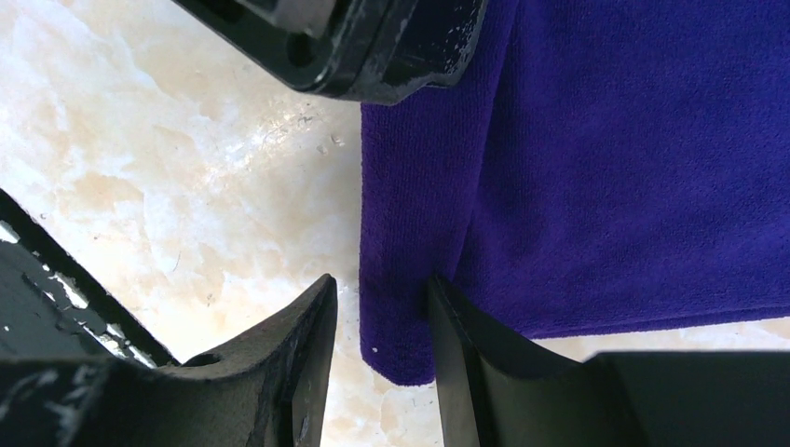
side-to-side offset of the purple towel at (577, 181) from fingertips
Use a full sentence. Relative to the jaws, the side-to-side position of the purple towel is 6.9 cm to the right.
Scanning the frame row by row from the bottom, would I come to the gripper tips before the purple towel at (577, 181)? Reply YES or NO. YES.
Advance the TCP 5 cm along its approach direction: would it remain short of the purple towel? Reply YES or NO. NO.
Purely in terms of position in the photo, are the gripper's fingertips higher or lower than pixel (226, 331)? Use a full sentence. In the photo, the gripper's fingertips appear higher than pixel (226, 331).
